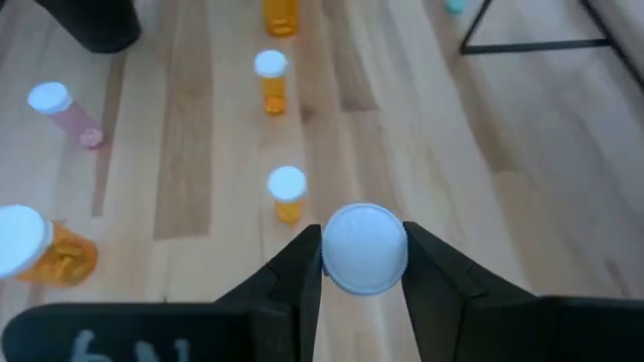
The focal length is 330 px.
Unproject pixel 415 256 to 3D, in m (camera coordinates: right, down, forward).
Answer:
(0.023, 0.020, 0.087)

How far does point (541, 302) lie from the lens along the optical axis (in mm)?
44

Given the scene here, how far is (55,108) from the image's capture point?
9.74 inches

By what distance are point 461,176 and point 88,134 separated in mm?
348

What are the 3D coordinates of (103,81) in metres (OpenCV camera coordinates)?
(-0.232, -0.105, 0.334)

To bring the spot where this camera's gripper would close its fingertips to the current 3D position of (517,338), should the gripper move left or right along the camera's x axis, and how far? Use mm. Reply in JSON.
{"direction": "right", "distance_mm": 18}

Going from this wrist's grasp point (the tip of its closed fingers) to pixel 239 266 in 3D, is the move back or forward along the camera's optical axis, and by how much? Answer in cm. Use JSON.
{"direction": "forward", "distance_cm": 15.5}

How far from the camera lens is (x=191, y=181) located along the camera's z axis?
0.961ft

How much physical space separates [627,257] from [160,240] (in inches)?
16.09

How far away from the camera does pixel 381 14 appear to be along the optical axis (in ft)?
1.33

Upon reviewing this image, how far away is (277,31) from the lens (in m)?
0.37

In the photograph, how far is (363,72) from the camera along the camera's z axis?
0.36 metres

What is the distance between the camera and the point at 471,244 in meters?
0.28

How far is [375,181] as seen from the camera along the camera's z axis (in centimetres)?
30.6

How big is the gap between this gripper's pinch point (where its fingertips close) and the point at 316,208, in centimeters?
18.2

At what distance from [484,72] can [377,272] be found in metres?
0.36

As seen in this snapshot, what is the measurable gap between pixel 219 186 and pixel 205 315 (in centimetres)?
27.2

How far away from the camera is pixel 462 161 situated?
0.32 m

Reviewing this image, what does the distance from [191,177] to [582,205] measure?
0.37 m

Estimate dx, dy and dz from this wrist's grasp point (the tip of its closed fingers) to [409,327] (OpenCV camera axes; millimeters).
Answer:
(53, 94, 144)

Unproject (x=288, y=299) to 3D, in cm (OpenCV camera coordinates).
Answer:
(-0.8, 2.2, 6.3)

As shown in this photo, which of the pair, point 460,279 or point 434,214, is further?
point 434,214

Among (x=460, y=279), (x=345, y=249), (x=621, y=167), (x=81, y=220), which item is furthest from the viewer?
(x=621, y=167)

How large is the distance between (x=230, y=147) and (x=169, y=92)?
95 millimetres

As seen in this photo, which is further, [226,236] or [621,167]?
[621,167]

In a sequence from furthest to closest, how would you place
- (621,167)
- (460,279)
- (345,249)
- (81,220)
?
(621,167) > (81,220) > (345,249) > (460,279)

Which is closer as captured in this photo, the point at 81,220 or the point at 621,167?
the point at 81,220
